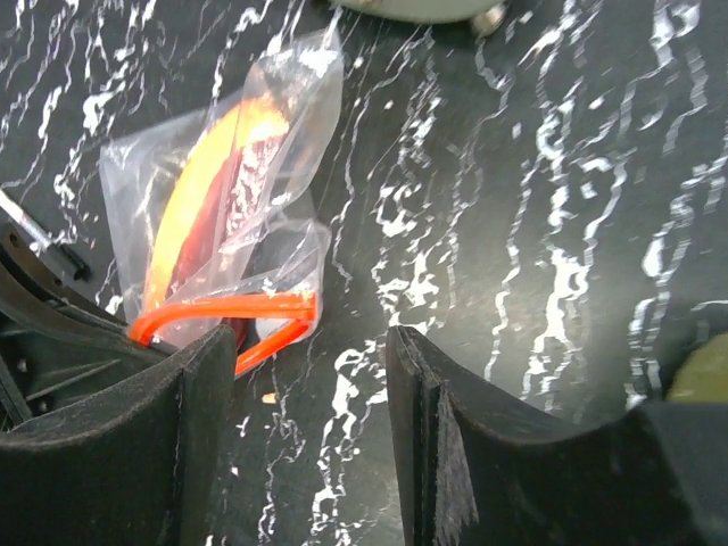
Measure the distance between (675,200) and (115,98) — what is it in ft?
1.569

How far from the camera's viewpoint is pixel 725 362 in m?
0.280

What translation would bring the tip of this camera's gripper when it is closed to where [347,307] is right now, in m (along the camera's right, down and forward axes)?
(0.003, 0.008, 0.233)

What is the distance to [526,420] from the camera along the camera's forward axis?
0.076 metres

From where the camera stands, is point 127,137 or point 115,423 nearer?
point 115,423

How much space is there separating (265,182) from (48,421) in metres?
0.340

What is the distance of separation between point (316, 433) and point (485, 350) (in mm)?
139

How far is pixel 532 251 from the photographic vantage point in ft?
1.193

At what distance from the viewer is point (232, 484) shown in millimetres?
374

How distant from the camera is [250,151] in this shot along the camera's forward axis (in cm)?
40.4

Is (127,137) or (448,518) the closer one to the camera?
(448,518)

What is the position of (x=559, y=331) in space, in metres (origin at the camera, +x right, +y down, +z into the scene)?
(0.136, 0.041, 0.351)

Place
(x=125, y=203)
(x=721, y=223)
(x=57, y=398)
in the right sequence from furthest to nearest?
(x=125, y=203) > (x=721, y=223) > (x=57, y=398)

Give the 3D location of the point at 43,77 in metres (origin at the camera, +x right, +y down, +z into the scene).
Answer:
(-0.323, -0.197, 0.477)

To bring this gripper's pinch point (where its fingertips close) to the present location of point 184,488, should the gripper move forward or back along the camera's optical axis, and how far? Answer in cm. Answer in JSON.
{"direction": "back", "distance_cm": 5.3}

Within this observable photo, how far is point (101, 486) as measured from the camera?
0.196 feet

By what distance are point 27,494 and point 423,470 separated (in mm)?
67

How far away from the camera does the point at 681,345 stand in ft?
1.103

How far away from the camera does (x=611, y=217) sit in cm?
35.8

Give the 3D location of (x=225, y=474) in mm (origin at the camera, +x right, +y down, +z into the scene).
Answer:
(-108, 158, 376)

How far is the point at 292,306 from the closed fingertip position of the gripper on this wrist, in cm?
10.1

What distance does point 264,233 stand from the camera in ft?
1.308

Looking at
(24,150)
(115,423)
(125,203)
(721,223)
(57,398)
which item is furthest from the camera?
(24,150)

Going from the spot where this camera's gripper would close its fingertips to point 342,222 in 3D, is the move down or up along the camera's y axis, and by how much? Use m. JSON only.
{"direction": "up", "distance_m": 0.059}

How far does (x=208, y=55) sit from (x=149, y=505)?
451mm

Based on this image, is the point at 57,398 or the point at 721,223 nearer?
the point at 57,398
